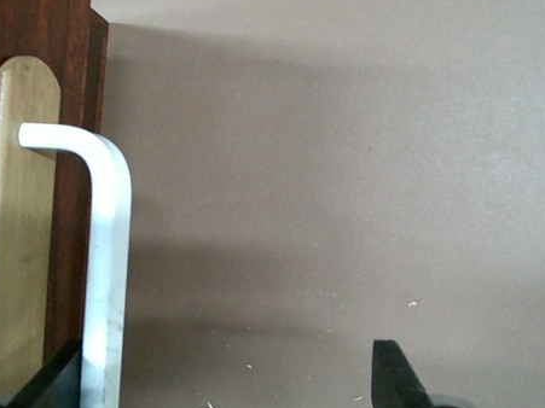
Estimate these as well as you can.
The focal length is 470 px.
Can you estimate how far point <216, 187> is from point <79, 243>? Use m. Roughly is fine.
About 0.11 m
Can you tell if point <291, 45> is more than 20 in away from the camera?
No
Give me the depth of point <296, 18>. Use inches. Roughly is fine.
About 11 in
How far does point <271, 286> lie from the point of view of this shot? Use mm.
About 280 mm
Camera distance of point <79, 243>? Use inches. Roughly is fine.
About 7 in
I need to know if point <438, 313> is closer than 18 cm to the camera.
No
